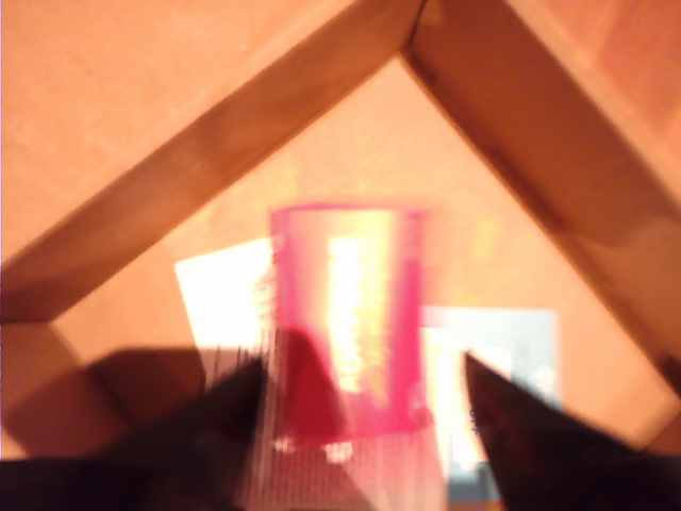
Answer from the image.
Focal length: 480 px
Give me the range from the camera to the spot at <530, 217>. about 20.6cm
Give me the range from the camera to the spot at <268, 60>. about 13.7cm
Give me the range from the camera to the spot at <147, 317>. about 18.9cm
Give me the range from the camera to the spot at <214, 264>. about 19.3cm
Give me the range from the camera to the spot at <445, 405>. about 19.5cm
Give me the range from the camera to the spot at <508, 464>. about 9.9cm
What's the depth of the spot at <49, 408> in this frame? about 15.1cm
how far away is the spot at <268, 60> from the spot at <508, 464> about 11.9cm
